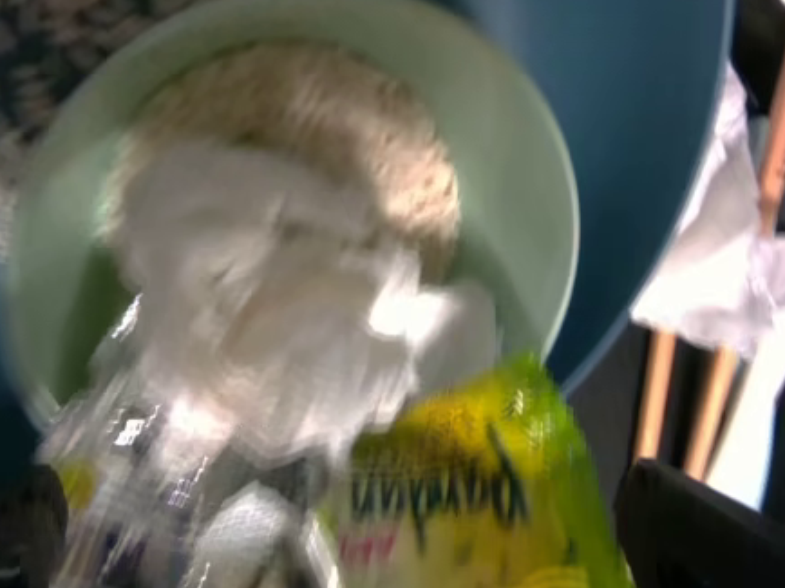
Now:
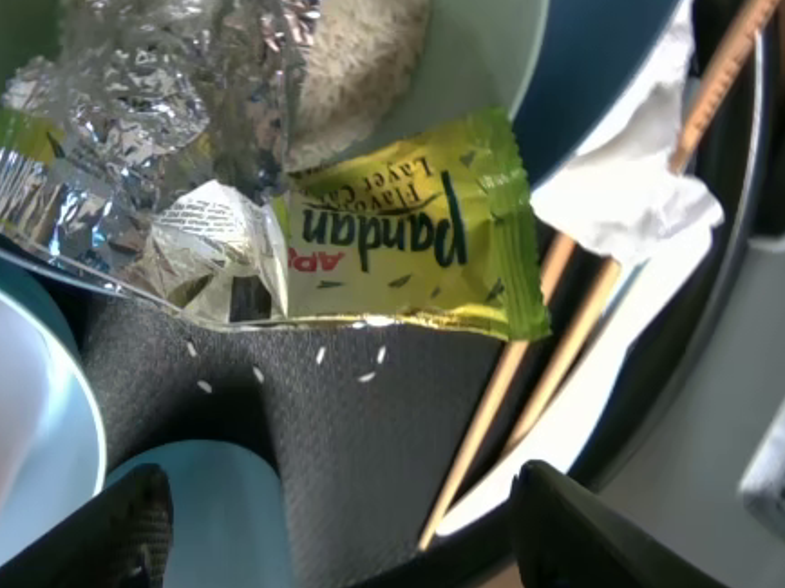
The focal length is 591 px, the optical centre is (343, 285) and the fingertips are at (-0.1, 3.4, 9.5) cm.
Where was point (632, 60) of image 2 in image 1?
[683, 178]
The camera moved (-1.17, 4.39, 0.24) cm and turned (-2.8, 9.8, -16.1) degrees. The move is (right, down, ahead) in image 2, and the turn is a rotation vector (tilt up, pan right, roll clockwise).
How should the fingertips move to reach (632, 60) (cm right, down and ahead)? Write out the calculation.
In image 1: (683, 178)
Lens distortion: small
Corrected for the turn = (683, 178) rotated by (2.8, -9.8, 16.1) degrees = (580, 236)
Disparity in y = 236 − 60 = 176 px
Pixels from centre = 236 − 285 = -49 px
Depth = (focal length × move down − pixels from centre × move ahead) ÷ disparity = (591 × 4.39 − (-49) × 0.24) ÷ 176 = (2594.49 − (-11.76)) ÷ 176 = 2606.25 ÷ 176 = 14.8 cm
Right of the camera = (x − centre x) × depth ÷ focal length = (632 − 343) × 14.8 ÷ 591 = 7.2 cm
Down from the camera = (y − centre y) × depth ÷ focal length = (60 − 285) × 14.8 ÷ 591 = -5.6 cm
From the fingertips = (right, down, depth) − fingertips = (7.2, -5.6, 14.8) − (-0.1, 3.4, 9.5) = (7.3, -9.0, 5.3) cm
Would the fingertips close on that exact spot? no
